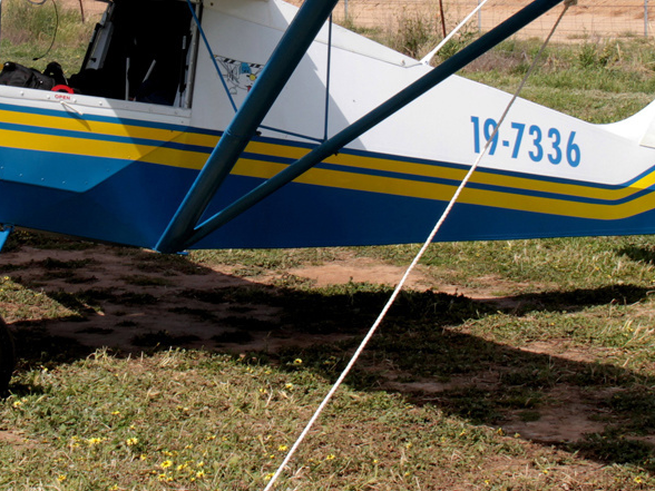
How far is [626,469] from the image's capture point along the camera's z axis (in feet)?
17.9

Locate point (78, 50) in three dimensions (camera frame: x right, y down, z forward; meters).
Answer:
(-1.64, -1.28, 7.10)

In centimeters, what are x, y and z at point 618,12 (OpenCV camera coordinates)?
(969, -780, 3712)

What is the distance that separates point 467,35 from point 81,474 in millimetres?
22438

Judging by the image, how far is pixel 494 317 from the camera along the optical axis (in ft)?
27.1

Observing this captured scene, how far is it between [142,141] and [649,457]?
323cm

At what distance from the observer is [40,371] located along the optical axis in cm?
631

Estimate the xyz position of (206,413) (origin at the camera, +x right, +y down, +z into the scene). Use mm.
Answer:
(-631, 861, 5823)

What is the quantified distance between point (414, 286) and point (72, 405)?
407 cm

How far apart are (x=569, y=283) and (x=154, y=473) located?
5.10m

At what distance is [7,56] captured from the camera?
250 inches

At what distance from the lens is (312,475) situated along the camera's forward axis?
16.8 ft

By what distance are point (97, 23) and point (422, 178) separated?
95.7 inches

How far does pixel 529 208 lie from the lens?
26.3 ft

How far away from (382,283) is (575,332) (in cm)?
195

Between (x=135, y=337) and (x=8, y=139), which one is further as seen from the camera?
(x=135, y=337)

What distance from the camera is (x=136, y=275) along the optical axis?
9.20 metres

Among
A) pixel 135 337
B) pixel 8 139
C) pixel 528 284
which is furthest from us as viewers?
pixel 528 284

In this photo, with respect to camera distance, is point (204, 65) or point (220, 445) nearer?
point (220, 445)

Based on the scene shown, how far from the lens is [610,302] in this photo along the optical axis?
343 inches

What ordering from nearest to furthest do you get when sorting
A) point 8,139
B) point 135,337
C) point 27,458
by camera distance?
point 27,458 → point 8,139 → point 135,337

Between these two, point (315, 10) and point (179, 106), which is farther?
point (179, 106)

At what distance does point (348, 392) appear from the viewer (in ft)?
20.9
